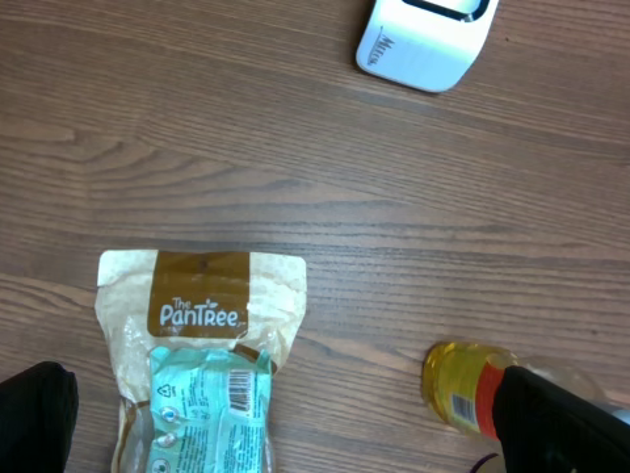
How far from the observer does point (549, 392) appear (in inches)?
3.21

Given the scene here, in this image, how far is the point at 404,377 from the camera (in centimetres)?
34.7

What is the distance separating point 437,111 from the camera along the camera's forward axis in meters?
0.389

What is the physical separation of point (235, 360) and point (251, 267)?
70 mm

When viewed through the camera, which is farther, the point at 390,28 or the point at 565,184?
the point at 565,184

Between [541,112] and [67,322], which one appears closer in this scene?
[67,322]

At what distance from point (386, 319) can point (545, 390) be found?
273mm

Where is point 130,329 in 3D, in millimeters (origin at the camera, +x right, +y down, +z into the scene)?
(-127, 64, 282)

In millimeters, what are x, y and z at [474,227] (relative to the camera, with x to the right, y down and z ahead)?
(135, -7, 378)

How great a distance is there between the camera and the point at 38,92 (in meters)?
0.329

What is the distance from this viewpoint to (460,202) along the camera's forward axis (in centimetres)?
37.9

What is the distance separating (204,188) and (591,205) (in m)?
0.342

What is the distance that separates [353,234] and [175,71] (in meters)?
0.204

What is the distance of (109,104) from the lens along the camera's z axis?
0.338 meters

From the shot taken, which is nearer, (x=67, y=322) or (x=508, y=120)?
(x=67, y=322)

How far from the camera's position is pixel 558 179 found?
400mm

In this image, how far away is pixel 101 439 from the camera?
299mm

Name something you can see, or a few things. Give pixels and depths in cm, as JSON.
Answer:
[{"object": "barcode", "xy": [236, 389], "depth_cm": 26.5}, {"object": "snack pouch", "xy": [200, 309], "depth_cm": 29.0}]
